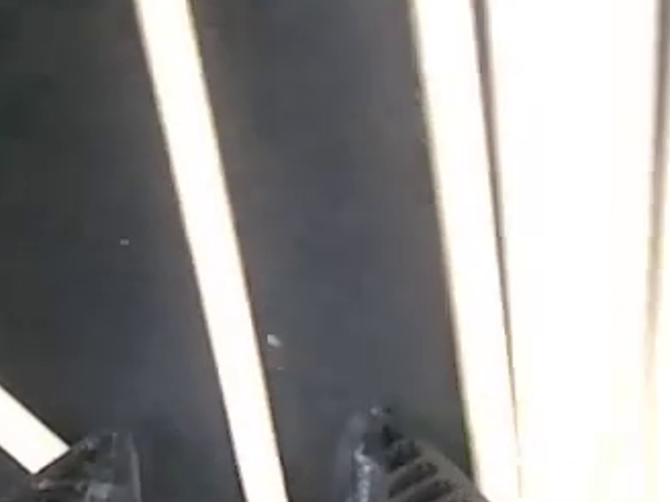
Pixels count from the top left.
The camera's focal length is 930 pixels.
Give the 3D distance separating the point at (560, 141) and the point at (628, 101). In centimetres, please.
0.9 centimetres
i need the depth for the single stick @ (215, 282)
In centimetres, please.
12.4 centimetres
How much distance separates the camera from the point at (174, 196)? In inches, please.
4.7 inches
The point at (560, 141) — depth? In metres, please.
0.125 metres
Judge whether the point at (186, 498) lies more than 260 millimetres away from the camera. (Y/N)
N
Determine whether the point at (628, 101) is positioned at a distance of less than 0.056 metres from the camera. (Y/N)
N
